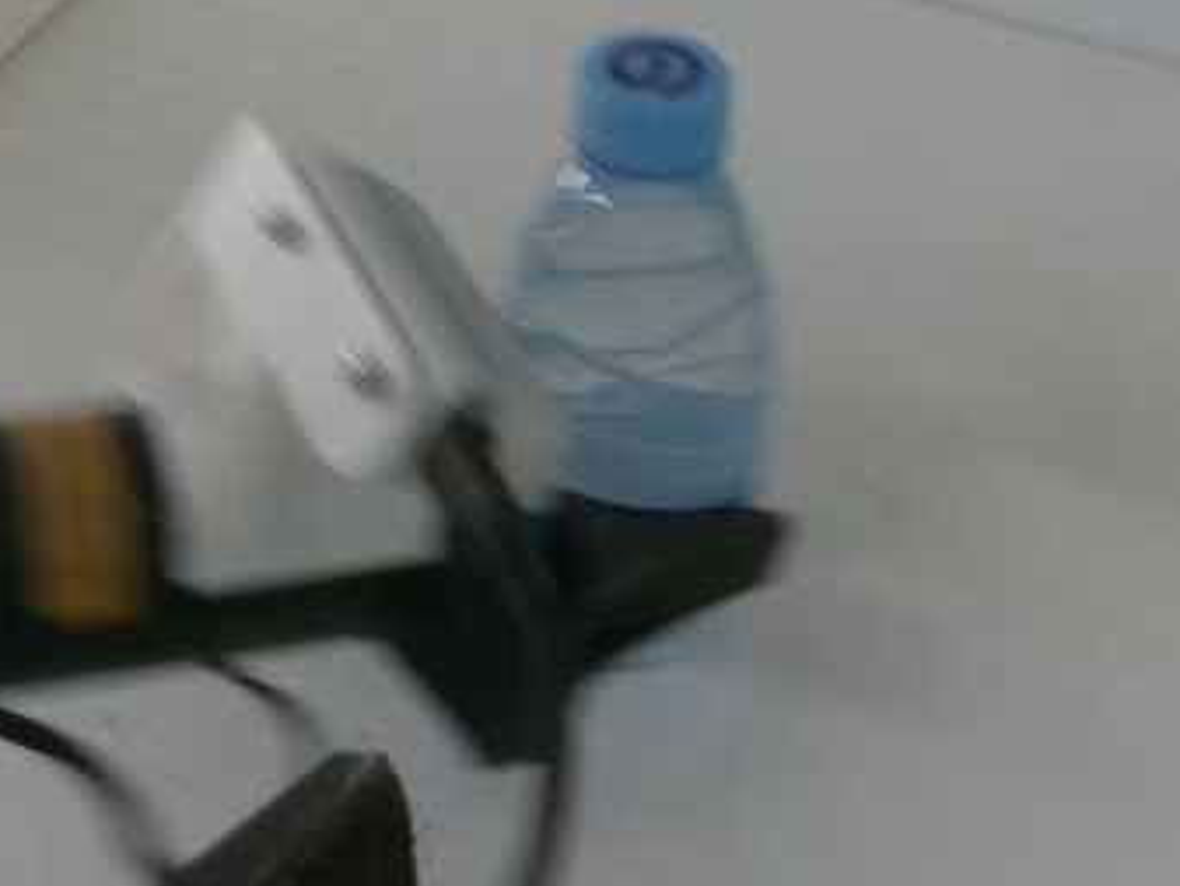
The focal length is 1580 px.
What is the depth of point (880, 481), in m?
0.473
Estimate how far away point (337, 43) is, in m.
0.595
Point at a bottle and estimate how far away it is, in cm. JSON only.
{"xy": [642, 299], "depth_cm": 33.0}
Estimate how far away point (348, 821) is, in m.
0.103
